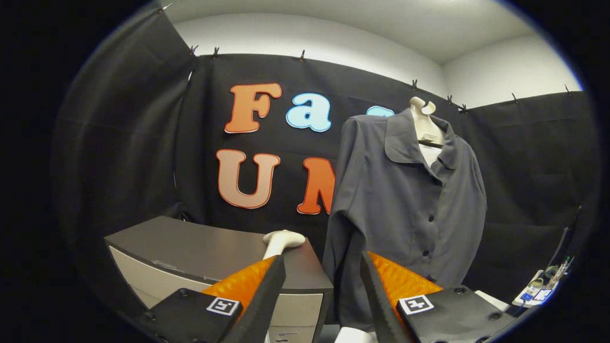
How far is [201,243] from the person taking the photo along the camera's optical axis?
1.433 ft

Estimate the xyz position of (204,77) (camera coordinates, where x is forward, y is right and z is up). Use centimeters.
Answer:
(95.2, -65.5, 68.5)

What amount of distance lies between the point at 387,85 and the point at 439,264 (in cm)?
129.2

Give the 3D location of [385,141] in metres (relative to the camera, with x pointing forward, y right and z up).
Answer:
(0.393, 0.177, 0.079)

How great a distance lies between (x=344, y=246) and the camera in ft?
1.20

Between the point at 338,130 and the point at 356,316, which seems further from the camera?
the point at 338,130

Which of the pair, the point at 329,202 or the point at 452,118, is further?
the point at 452,118

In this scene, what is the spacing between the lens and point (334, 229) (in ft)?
1.20

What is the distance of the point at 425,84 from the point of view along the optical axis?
153.7 cm

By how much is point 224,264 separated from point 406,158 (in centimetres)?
49.3

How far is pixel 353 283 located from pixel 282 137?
865 millimetres

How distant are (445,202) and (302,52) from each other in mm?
1340

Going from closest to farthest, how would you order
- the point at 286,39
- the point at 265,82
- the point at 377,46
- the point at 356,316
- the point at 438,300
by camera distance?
the point at 438,300 < the point at 356,316 < the point at 265,82 < the point at 286,39 < the point at 377,46

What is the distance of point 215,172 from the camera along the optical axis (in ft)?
3.18

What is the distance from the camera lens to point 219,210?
3.275 feet

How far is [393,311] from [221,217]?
1106mm

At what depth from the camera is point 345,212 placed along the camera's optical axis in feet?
1.10

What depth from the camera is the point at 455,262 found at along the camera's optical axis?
0.35m

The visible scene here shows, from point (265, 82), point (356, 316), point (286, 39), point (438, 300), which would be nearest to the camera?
point (438, 300)

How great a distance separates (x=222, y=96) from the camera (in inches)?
37.94

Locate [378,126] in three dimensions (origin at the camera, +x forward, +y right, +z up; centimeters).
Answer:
(40.7, 16.9, 12.3)

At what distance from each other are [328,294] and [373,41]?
7.225 feet
